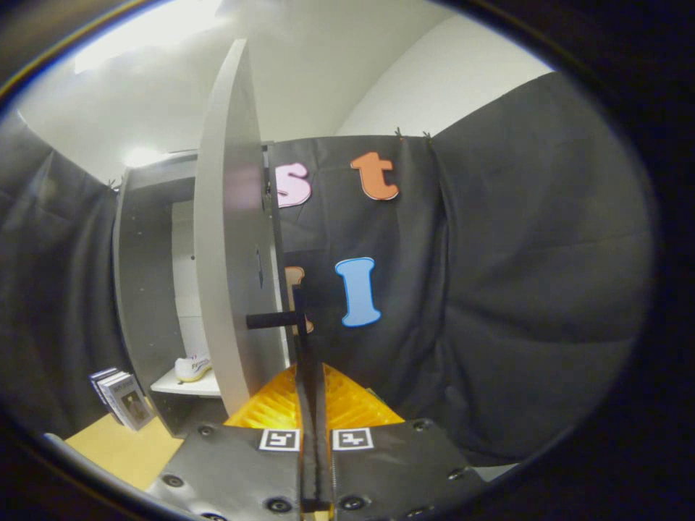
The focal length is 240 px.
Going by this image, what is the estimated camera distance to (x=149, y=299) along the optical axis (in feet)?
1.399

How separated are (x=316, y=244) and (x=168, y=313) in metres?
0.603

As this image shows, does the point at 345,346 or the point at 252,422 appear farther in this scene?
the point at 345,346

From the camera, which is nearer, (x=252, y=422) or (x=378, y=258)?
(x=252, y=422)

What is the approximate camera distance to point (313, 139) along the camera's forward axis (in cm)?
96.6

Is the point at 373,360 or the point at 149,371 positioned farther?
the point at 373,360

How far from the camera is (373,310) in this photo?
0.914 m

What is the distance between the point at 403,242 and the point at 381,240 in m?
0.091

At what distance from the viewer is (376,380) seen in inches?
35.42

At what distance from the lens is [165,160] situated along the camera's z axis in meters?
0.388

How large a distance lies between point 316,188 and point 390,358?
86.5cm

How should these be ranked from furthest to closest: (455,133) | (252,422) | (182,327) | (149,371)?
1. (455,133)
2. (182,327)
3. (149,371)
4. (252,422)

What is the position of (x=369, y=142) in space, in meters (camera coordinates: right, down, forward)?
(0.121, -0.625, 0.971)

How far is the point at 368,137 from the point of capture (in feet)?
3.197

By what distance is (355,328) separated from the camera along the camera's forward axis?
0.909m

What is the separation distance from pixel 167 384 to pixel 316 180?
0.963m

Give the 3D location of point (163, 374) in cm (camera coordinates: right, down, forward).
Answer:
(-45.4, 33.4, 39.8)

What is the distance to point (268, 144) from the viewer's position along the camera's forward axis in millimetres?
446

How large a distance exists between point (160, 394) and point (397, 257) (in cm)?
95.4

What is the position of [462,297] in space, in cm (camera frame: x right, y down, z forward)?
(45.8, 15.8, 85.3)

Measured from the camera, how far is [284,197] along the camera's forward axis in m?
0.917

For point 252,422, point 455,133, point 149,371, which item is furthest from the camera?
point 455,133

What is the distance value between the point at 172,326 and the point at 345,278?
64.5cm
